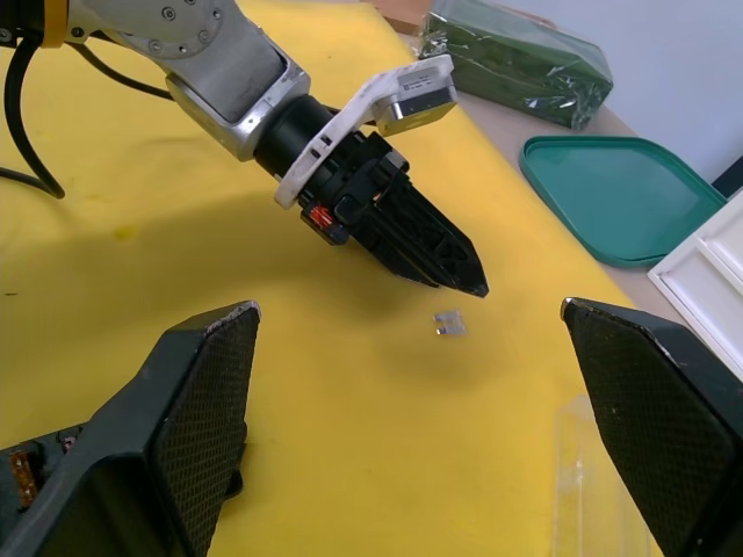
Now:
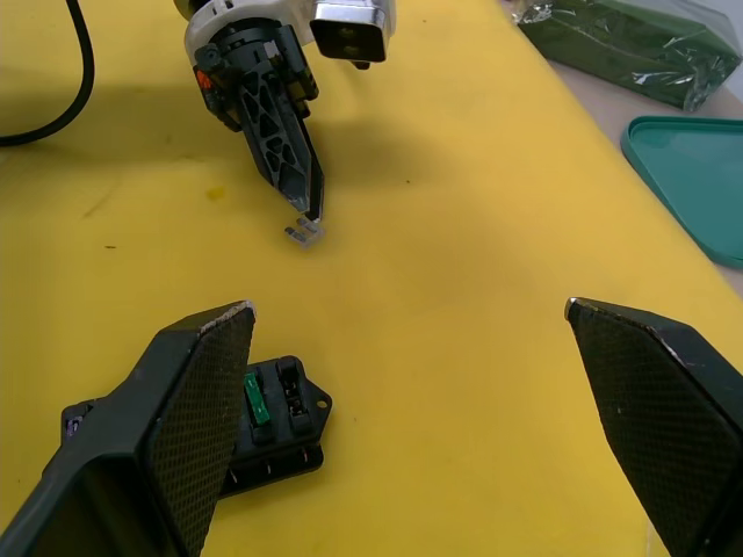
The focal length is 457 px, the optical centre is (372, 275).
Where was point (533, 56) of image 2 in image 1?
hidden
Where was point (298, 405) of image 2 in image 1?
hidden
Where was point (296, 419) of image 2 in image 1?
hidden
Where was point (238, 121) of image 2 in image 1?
moved
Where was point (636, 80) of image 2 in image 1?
[528, 104]
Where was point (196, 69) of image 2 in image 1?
moved
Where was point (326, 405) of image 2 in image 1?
[244, 431]
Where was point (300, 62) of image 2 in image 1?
moved
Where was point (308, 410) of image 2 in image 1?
hidden
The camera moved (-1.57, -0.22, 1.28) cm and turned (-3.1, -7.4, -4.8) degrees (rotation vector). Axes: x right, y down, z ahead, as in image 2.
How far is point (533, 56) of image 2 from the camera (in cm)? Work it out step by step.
Match in image 1: hidden, so can't triangulate
Estimated depth ≈ 45.2 cm
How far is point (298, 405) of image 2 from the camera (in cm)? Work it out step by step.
Match in image 1: hidden, so can't triangulate
Estimated depth ≈ 17.8 cm
